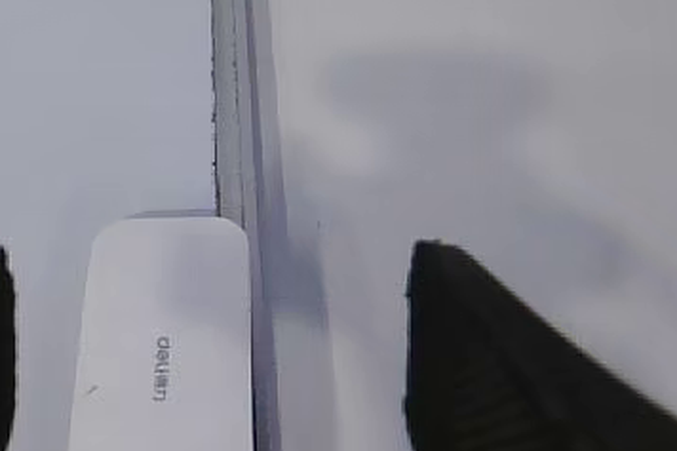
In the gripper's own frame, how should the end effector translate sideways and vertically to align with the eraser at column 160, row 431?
left by 1.3cm; down by 15.1cm
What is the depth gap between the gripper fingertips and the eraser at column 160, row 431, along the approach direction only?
13.8cm
